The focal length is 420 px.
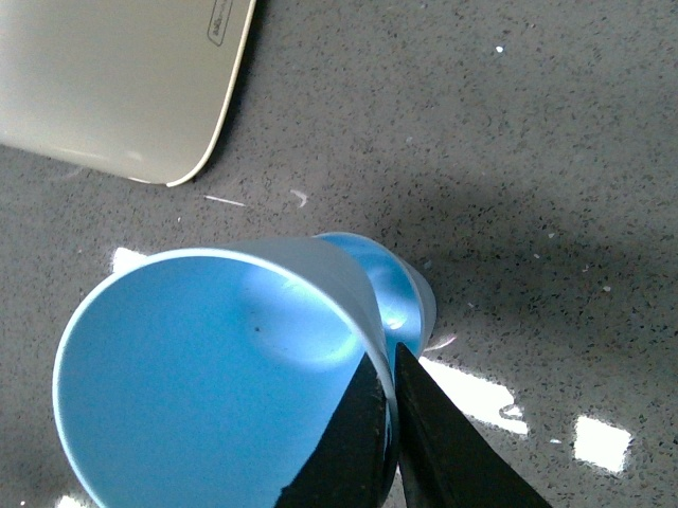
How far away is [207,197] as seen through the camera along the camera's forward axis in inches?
12.78

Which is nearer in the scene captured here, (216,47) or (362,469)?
(362,469)

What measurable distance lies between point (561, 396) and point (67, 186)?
0.434 meters

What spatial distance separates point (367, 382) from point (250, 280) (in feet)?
0.301

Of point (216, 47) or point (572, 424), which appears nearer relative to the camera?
point (572, 424)

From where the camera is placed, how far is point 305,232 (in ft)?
0.951

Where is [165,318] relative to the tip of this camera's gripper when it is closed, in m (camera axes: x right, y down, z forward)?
(-0.059, -0.005, 0.023)

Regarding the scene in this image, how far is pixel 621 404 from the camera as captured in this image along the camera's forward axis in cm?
21.1

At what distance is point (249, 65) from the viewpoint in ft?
1.037

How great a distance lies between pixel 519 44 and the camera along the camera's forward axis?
239mm

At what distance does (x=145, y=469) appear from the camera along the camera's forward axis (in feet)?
0.342

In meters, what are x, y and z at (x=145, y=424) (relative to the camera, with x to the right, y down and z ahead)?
(-0.052, 0.044, 0.112)

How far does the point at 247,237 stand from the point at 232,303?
0.154m

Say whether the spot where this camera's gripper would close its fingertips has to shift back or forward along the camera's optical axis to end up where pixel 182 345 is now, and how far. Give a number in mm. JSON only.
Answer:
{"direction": "forward", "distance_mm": 34}

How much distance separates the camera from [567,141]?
8.92 inches

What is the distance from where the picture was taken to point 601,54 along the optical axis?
22.2cm

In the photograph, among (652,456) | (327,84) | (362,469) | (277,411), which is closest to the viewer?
(362,469)

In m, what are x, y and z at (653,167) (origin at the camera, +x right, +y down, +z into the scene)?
(0.158, -0.046, 0.210)

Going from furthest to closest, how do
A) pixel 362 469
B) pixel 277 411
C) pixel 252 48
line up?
pixel 252 48 > pixel 277 411 > pixel 362 469

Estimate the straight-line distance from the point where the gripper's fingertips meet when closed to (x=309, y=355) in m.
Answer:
0.078

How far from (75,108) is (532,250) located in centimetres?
25.9

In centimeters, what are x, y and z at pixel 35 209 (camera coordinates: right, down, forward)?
(-29.9, -4.9, 41.1)

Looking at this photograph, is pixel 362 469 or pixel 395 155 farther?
pixel 395 155

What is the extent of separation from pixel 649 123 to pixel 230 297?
0.222 m

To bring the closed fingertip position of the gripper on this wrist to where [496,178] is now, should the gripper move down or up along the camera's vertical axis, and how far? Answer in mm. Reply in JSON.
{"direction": "up", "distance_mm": 69}

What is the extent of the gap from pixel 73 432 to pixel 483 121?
0.240 metres

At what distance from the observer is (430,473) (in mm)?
68
